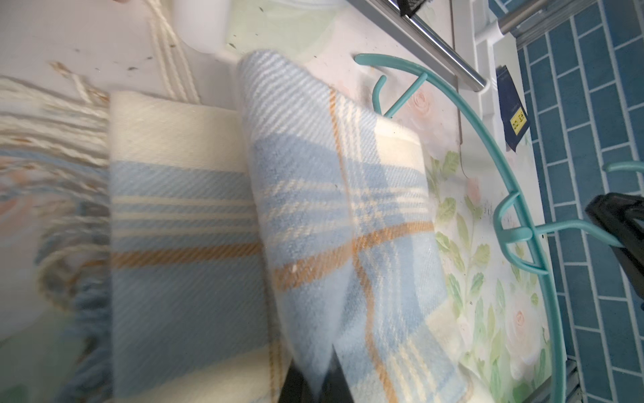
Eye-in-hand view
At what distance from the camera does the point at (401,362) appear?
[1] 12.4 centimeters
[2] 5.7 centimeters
[1]
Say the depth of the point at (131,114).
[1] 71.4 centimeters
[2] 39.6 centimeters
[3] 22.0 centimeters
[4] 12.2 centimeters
[4]
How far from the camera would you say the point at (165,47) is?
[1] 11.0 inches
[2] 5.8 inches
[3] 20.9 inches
[2]
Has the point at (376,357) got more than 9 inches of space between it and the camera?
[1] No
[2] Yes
[1]
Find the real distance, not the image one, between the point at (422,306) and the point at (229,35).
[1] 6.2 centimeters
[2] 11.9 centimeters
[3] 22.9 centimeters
[3]
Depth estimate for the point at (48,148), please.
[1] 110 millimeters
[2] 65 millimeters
[1]
